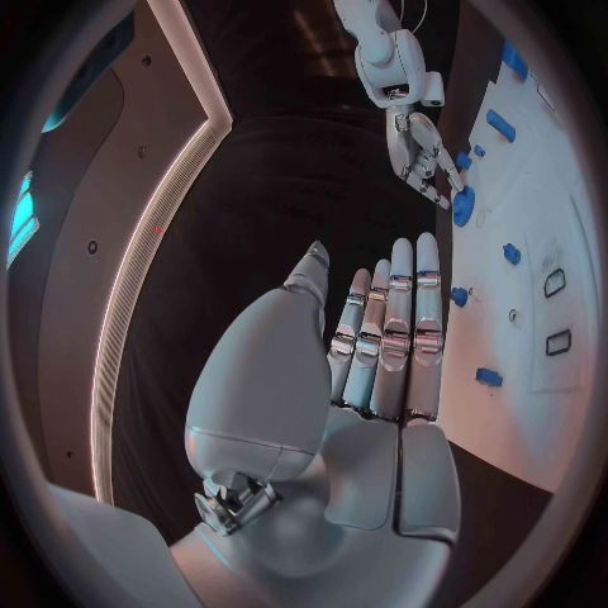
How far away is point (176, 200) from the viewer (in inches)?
38.65

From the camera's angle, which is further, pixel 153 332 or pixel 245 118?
pixel 245 118

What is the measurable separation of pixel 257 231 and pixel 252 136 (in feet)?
2.916

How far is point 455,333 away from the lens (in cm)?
19.0

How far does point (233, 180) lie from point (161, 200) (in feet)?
1.973

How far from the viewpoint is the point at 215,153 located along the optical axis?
1135 millimetres

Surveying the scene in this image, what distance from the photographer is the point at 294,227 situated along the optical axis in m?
0.677

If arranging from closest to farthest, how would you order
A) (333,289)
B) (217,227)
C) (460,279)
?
(460,279)
(333,289)
(217,227)

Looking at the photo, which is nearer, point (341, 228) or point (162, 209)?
point (341, 228)

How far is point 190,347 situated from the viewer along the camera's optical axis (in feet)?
2.049

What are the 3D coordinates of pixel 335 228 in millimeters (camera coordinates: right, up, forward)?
(106, 236, 632)

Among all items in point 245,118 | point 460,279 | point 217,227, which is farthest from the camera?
point 245,118

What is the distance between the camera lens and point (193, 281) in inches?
28.52

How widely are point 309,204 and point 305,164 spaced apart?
0.852 feet

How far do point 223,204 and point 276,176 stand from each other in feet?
1.068

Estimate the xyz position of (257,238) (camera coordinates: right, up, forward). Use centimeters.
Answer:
(-21.2, 22.9, 70.3)

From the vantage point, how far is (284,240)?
0.670 meters

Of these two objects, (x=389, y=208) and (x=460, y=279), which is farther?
(x=389, y=208)

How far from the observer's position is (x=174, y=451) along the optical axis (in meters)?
0.500

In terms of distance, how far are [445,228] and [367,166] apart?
580 mm

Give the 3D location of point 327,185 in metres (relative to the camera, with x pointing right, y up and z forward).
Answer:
(0.091, 0.434, 0.708)

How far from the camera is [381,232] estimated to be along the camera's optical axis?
0.581 metres

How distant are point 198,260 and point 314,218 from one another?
596mm
